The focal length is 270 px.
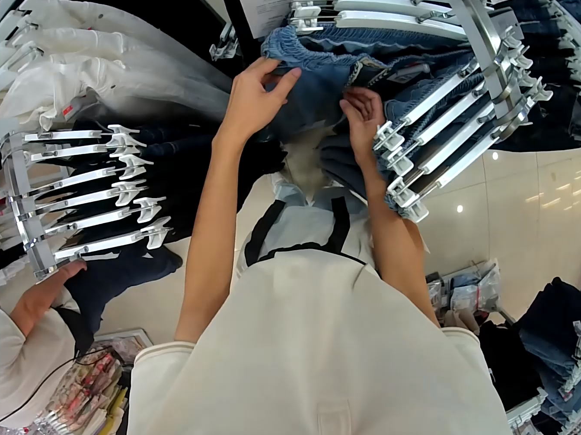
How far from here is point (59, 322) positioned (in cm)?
56.7

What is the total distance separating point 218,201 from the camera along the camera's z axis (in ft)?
1.135

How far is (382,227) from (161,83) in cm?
42.9

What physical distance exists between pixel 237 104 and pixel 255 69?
5.5cm

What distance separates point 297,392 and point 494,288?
179.4cm

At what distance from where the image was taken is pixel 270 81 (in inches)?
14.44

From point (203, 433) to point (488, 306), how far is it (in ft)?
6.608

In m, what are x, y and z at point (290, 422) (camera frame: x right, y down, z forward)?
(0.001, 0.162, 0.164)

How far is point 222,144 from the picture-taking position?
336mm

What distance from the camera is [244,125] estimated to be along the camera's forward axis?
33.0 centimetres

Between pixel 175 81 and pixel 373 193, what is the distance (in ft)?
1.335

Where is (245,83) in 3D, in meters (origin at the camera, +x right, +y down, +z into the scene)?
(-0.058, -0.178, 0.314)

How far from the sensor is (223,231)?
354 millimetres

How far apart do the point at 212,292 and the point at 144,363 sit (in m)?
0.134

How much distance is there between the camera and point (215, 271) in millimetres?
344

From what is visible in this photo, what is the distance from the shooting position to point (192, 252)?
0.349 m

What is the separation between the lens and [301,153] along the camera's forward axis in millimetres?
1330

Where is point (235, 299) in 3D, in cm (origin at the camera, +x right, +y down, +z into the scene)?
(-7.1, 10.5, 32.6)
